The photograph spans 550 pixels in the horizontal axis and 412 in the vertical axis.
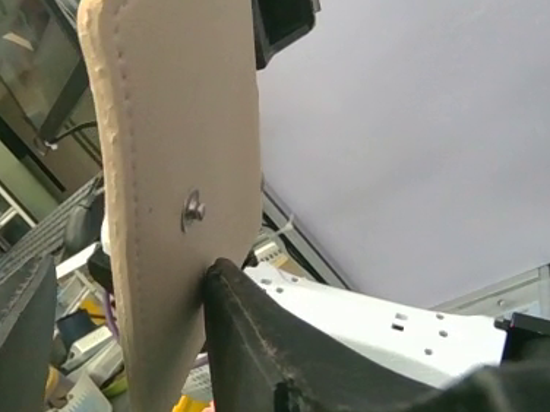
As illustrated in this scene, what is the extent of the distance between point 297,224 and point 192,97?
704mm

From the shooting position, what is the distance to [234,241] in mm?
165

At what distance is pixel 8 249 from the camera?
4127 mm

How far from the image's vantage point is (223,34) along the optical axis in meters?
0.141

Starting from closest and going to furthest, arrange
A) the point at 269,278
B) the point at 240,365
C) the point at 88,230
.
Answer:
the point at 240,365, the point at 269,278, the point at 88,230

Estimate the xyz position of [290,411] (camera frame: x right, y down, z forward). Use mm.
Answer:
(1, 21, 67)

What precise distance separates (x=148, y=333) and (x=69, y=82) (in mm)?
582

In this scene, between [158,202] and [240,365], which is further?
[158,202]

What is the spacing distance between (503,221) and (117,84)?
2.332ft

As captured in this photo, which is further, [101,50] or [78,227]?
[78,227]

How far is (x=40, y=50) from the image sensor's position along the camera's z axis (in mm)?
662

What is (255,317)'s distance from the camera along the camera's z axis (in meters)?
0.103

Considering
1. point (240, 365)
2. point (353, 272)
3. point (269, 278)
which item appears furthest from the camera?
point (353, 272)

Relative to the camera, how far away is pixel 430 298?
33.21 inches

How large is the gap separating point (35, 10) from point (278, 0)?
1.493 ft

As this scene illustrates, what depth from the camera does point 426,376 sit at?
1.484 feet

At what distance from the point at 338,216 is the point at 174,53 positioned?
697mm

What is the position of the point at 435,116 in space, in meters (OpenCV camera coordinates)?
(0.163, -0.095, 0.715)

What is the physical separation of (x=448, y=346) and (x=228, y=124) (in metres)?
0.352

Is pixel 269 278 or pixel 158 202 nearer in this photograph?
pixel 158 202

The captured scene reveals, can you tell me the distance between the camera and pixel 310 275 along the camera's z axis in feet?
2.729

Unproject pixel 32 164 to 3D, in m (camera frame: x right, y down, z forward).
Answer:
(-1.740, -0.301, 4.334)

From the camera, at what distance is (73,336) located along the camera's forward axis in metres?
3.860
